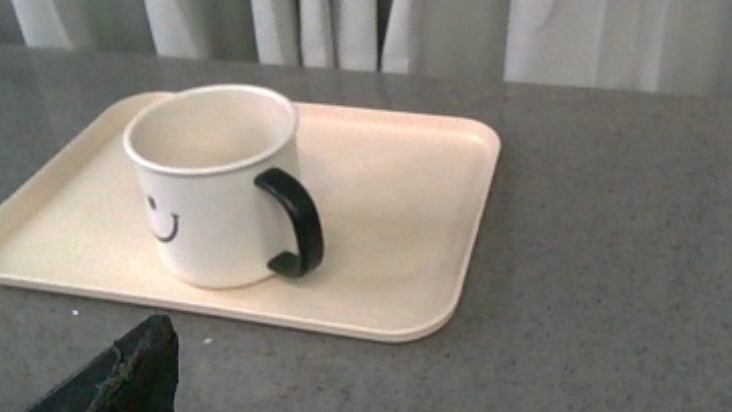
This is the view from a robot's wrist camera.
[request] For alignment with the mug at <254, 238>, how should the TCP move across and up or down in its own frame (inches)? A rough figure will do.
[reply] It's 4in left and 7in down in the gripper's frame.
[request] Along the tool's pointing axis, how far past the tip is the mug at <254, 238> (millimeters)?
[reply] Estimated 284mm.
